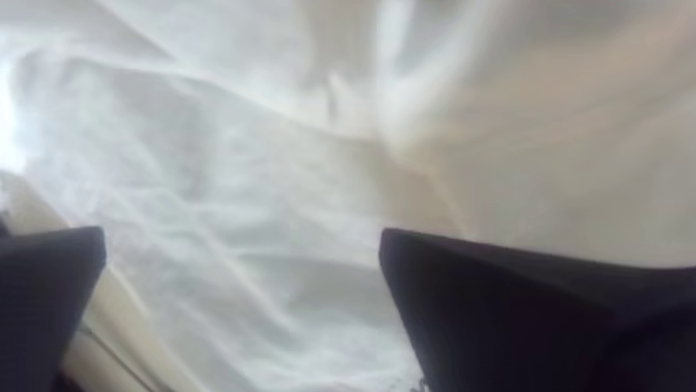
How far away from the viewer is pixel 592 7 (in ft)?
0.386

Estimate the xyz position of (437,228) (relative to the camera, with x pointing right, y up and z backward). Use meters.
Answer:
(0.033, -0.012, -0.172)

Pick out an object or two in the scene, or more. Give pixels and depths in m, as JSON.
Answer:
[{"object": "white cloth", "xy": [232, 161], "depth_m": 0.207}]

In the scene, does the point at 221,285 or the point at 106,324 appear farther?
the point at 106,324

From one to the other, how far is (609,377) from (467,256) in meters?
0.036

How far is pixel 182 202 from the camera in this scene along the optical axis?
230 millimetres

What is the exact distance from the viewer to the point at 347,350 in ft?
0.702

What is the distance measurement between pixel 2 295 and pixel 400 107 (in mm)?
129

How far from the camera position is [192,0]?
16.6 cm

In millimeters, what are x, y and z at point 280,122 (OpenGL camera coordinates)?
(-27, 30, -187)

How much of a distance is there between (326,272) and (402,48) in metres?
0.110

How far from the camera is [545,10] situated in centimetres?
12.4

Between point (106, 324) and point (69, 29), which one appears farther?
point (106, 324)

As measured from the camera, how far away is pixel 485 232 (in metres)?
0.165

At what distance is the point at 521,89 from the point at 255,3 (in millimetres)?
98

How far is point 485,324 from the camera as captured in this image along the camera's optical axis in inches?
3.04

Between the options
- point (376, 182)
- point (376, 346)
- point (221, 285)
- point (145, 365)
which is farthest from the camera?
point (145, 365)

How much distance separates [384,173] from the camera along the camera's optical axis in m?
0.172
